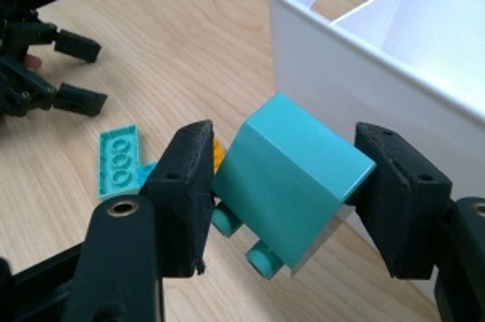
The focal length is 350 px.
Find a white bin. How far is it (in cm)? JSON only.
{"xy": [456, 61], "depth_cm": 28.5}
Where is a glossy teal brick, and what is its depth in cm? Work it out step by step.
Position in the image: (292, 171)
Endpoints: (232, 143), (333, 219)
Size in pixels = sqrt((333 - 232)^2 + (219 - 143)^2) = 126 px
Physical size ≈ 3.3 cm
Distance = focal length * physical size / size in pixels = 350 * 3.3 / 126 = 9.2 cm
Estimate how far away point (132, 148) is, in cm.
28.7
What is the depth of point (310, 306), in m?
0.207
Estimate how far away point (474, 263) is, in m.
0.058
